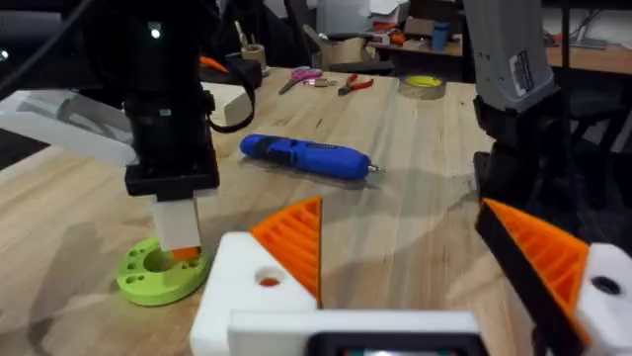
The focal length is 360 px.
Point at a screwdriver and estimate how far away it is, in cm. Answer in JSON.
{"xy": [321, 158], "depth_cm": 50.8}
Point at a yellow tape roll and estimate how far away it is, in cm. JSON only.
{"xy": [420, 87], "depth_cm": 79.3}
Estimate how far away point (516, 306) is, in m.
0.338
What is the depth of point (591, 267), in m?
0.144
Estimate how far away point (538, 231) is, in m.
0.164
